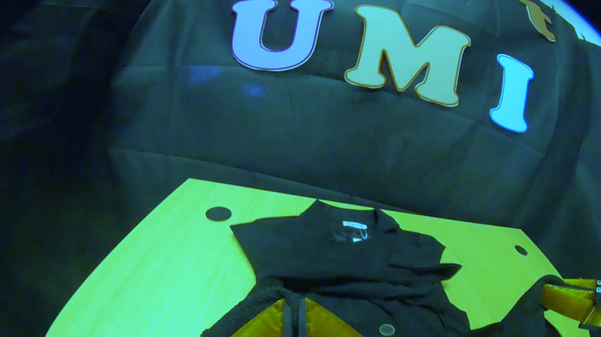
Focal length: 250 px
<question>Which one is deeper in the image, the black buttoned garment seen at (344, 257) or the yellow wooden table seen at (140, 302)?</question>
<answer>From the camera's viewpoint, the farther of the yellow wooden table seen at (140, 302) and the black buttoned garment seen at (344, 257) is the black buttoned garment.</answer>
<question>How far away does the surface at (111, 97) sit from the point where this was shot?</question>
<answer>Measured from the camera, the surface at (111, 97) is 59.8 centimeters away.</answer>
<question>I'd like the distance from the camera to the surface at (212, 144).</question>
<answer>From the viewpoint of this photo, the surface at (212, 144) is 69.5 centimeters away.</answer>
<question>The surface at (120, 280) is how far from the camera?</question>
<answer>The surface at (120, 280) appears at a camera distance of 21.7 centimeters.</answer>
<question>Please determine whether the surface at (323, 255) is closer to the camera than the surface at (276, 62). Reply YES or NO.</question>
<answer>YES.</answer>
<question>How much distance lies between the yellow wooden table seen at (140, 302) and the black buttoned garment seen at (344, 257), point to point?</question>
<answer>Taking depth into account, the yellow wooden table seen at (140, 302) and the black buttoned garment seen at (344, 257) are 29.8 centimeters apart.</answer>
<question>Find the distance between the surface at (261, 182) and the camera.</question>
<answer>In camera coordinates, the surface at (261, 182) has a depth of 72.2 centimeters.</answer>
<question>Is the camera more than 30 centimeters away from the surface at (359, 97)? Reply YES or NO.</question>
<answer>YES.</answer>
